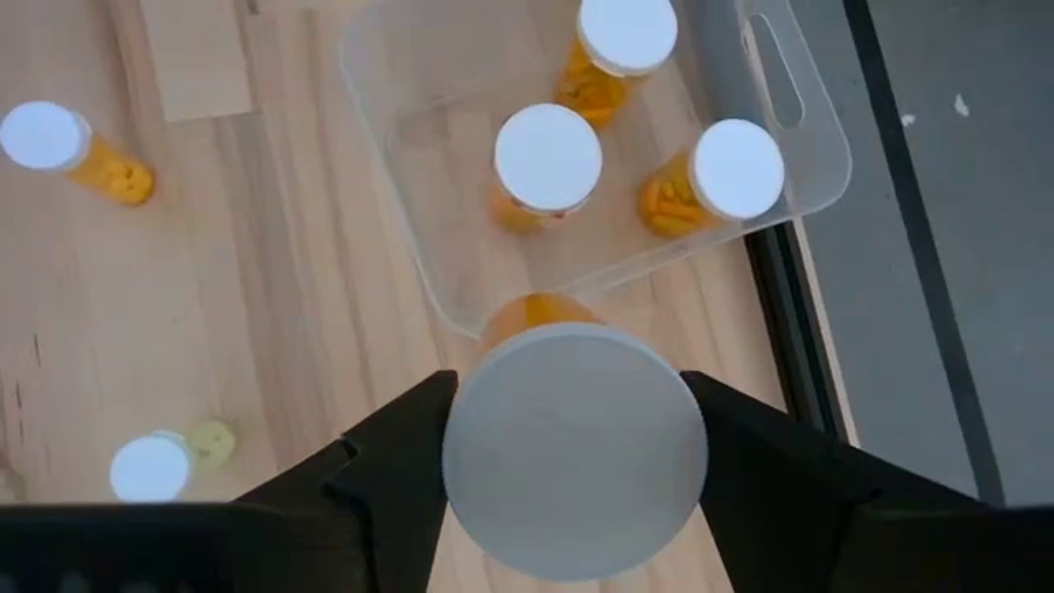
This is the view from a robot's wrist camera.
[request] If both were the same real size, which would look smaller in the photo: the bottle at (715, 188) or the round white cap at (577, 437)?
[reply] the bottle
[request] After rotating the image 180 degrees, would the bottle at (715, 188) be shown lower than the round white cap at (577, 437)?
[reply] yes
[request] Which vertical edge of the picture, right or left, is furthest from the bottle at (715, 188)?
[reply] left
